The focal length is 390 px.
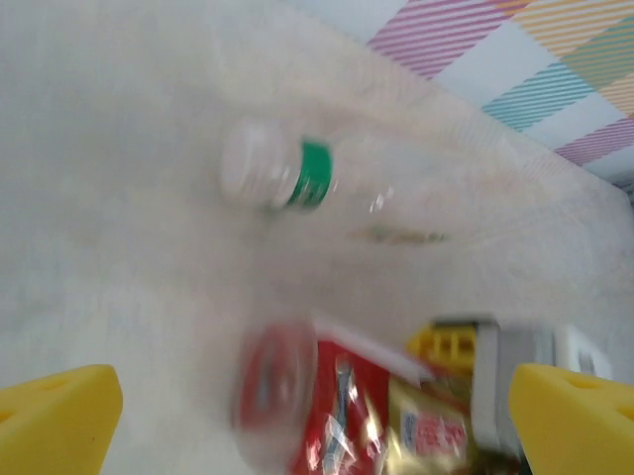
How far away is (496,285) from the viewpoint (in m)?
0.345

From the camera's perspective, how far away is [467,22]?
334 mm

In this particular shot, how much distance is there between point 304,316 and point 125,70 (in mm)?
164

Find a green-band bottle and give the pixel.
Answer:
[298,177]

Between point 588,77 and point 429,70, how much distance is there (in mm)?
176

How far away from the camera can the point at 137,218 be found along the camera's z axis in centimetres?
18.5

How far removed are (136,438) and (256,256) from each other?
101 mm

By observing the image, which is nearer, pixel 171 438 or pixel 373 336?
pixel 171 438

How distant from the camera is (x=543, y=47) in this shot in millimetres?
365

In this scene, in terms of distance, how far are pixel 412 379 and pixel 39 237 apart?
16.9cm

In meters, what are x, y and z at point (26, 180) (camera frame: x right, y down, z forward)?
(-0.121, -0.025, 0.163)

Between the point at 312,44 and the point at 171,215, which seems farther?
the point at 312,44

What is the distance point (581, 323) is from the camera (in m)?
0.420

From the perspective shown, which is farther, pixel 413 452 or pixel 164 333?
pixel 164 333

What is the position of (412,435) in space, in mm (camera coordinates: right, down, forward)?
(41, 81, 158)

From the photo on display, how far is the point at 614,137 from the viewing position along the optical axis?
0.515m

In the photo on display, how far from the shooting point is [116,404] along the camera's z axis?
0.092 meters

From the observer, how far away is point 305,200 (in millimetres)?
198
